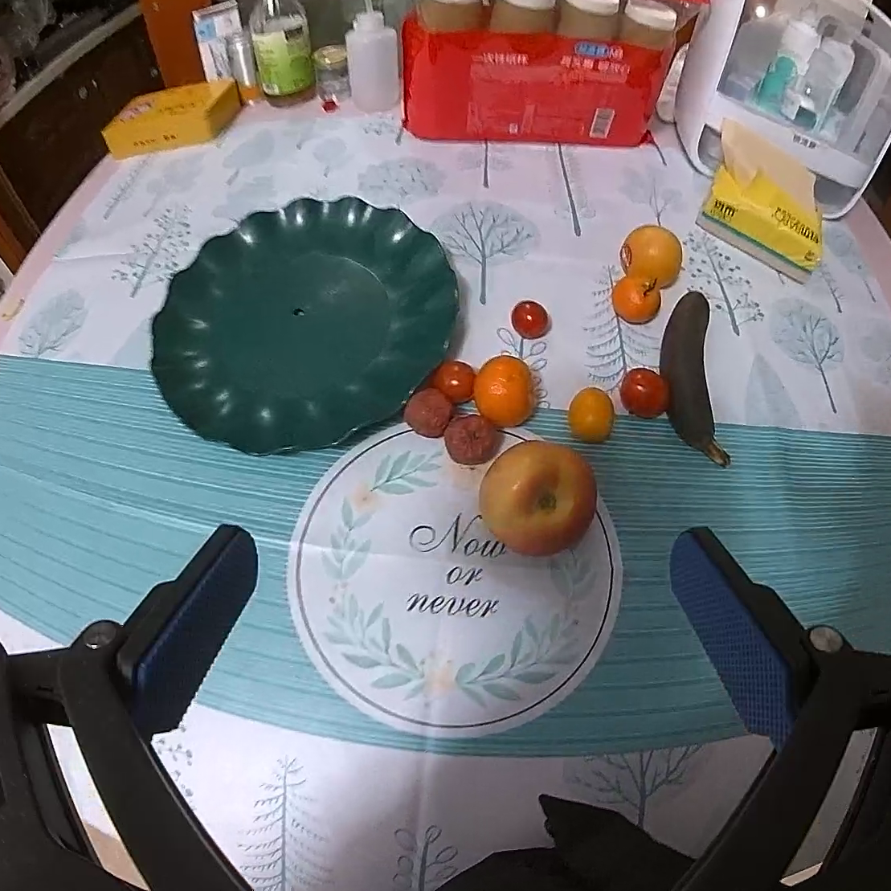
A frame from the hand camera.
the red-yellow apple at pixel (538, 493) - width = 6.5 centimetres
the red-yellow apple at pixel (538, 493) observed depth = 25.7 centimetres
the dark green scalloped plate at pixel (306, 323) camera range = 36.5 centimetres
